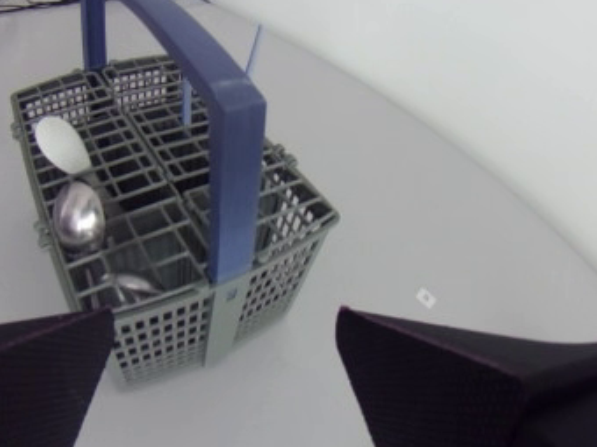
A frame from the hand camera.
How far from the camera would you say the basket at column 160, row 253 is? 186mm
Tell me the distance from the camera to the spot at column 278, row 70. 577mm
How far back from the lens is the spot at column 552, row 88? 417mm
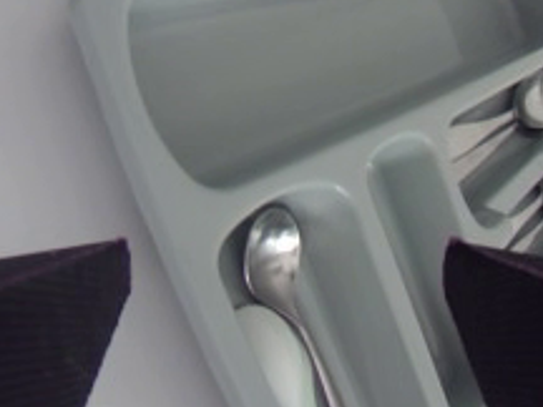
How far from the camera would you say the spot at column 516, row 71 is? 276mm
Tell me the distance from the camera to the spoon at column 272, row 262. 217mm
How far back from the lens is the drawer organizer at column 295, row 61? 249mm
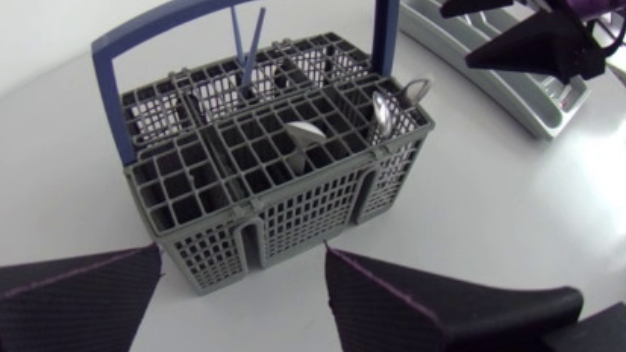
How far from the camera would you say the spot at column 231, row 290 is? 282mm
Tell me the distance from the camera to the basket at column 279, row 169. 226mm
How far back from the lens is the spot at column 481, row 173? 386mm
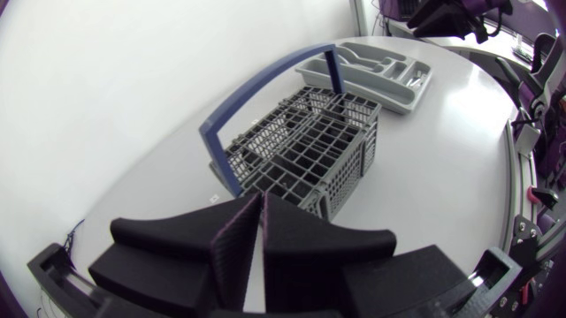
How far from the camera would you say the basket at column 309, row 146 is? 235mm
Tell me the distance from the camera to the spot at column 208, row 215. 66mm
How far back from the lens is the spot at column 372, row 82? 471mm
